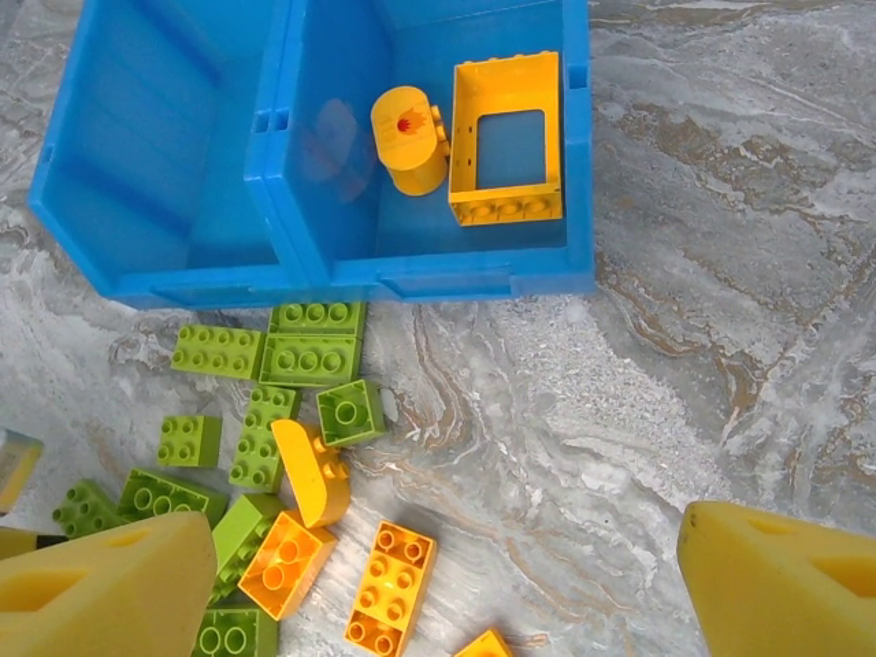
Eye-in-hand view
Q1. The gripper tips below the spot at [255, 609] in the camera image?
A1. No.

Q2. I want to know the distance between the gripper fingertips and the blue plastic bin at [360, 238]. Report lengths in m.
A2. About 0.264 m straight-line.

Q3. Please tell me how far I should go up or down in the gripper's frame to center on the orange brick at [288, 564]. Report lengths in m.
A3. Go 0.174 m down.

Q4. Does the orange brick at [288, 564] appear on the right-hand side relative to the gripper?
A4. no

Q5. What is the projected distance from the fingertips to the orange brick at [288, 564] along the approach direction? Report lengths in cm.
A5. 14.4 cm in the pointing direction.

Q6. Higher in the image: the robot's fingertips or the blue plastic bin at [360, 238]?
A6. In the image, the blue plastic bin at [360, 238] appears higher than the robot's fingertips.

